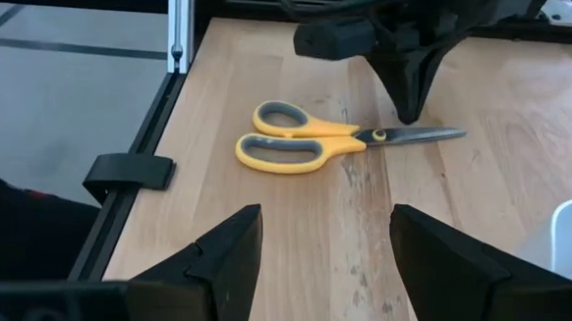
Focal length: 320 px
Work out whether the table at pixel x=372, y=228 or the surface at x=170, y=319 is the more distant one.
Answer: The table at pixel x=372, y=228.
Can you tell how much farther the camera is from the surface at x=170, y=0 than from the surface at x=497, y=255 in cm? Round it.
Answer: 23 centimetres.
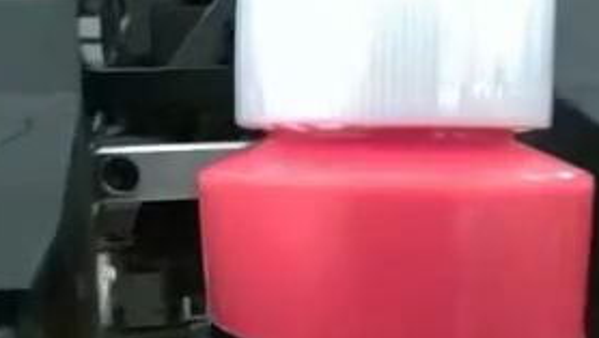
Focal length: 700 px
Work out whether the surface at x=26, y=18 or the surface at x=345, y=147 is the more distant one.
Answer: The surface at x=26, y=18.
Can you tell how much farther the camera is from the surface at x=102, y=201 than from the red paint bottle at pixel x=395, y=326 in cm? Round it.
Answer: 6 centimetres.
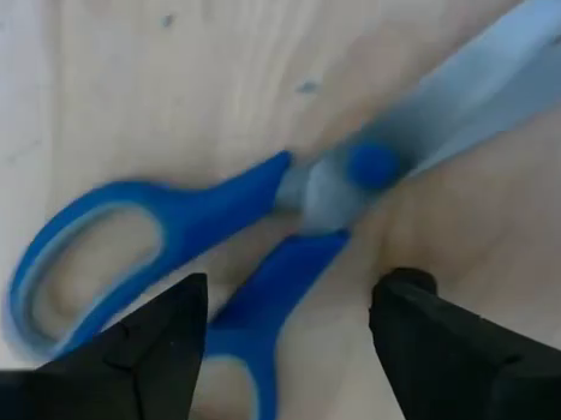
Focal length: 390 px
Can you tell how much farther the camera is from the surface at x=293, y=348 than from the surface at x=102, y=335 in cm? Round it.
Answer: 5 centimetres.
